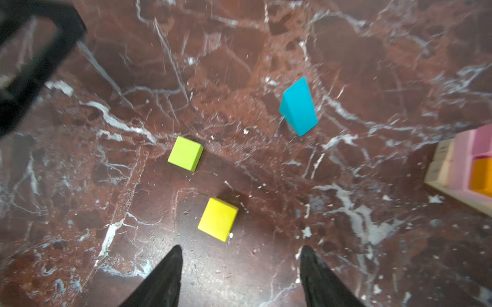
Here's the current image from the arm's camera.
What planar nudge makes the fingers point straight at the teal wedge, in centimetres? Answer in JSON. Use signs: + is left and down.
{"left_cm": -6.8, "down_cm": -4.5}

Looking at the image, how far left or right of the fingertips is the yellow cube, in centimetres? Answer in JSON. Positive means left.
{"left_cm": 2.0}

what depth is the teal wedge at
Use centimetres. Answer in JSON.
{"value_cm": 19.4}

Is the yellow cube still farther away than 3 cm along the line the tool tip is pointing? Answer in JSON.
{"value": true}

